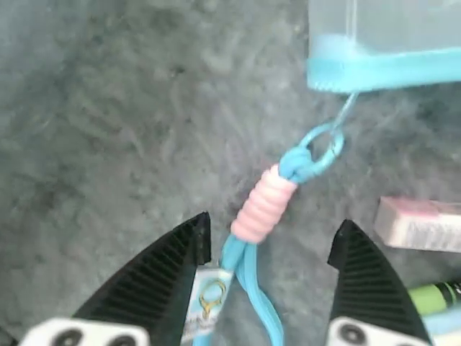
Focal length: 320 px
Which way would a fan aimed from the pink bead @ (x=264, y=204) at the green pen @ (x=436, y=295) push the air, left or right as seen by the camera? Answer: right
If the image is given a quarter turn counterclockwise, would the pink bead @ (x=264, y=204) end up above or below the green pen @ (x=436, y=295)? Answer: below
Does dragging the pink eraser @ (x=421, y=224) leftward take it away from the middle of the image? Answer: no
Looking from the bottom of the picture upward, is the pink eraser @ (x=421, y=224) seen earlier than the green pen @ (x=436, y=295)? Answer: no
